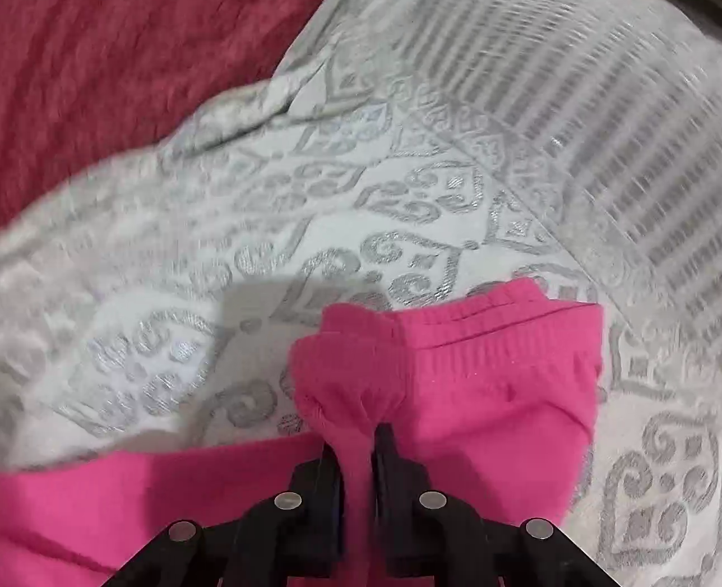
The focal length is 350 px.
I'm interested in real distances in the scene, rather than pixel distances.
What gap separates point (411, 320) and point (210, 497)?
11.2 centimetres

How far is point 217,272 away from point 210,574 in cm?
16.9

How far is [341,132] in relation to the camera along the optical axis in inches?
10.47

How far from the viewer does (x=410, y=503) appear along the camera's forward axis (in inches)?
2.89

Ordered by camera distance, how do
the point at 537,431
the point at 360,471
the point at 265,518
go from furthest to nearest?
the point at 537,431
the point at 360,471
the point at 265,518

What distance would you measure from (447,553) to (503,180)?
0.250 metres

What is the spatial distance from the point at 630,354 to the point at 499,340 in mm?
117

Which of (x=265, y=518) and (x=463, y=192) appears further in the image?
(x=463, y=192)

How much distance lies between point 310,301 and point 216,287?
58mm

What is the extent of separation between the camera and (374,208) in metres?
0.221

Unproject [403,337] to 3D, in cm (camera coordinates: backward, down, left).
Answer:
(-14.3, 1.8, -1.8)

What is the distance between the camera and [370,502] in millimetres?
85

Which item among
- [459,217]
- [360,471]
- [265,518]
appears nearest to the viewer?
[265,518]

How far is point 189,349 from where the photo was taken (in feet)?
0.542

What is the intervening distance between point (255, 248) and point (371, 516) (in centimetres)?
16.6

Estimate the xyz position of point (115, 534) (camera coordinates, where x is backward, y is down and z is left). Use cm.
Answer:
(-9.0, 9.5, 10.4)

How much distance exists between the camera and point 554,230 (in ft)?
0.727

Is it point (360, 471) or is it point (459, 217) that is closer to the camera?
point (360, 471)

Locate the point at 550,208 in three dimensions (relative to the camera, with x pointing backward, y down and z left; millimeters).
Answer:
(-220, -66, -137)

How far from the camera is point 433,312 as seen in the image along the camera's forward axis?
0.153 meters

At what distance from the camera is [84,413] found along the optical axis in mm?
138

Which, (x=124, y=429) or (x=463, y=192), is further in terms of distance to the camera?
(x=463, y=192)

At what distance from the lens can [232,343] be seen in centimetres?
16.7
